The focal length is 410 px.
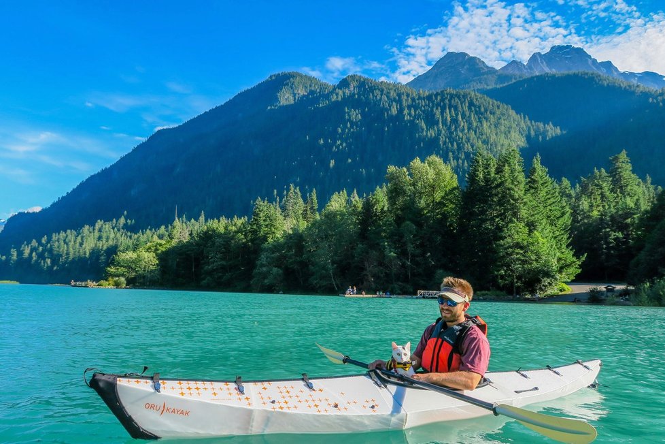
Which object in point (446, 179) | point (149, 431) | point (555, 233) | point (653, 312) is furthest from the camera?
point (446, 179)

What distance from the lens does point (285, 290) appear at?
69875 millimetres

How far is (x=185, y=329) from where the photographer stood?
21.0 meters

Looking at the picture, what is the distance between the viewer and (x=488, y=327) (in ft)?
71.4

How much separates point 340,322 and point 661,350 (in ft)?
49.6

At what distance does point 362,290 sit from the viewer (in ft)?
200

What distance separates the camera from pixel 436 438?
6.98 m

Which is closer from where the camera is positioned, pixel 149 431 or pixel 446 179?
pixel 149 431

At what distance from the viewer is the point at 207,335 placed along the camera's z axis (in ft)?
61.8

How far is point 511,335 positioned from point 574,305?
73.8ft

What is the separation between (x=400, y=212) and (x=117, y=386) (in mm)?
56152

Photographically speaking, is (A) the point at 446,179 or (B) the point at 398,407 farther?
(A) the point at 446,179

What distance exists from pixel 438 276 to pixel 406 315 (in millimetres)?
24692

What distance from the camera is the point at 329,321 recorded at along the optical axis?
25234 millimetres

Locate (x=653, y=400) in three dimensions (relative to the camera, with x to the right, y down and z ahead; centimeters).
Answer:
(741, 411, 940)

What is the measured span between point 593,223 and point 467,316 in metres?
66.6

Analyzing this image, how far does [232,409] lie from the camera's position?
6.30 m

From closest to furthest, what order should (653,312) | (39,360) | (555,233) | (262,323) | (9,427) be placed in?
(9,427)
(39,360)
(262,323)
(653,312)
(555,233)

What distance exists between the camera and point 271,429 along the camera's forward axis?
652 cm

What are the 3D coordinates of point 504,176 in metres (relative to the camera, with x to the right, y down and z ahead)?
(20.69, -5.51, 48.84)

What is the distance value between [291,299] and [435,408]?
43281 millimetres

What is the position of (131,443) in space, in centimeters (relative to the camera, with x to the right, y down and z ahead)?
(-334, 368, 676)

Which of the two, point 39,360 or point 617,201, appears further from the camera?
point 617,201
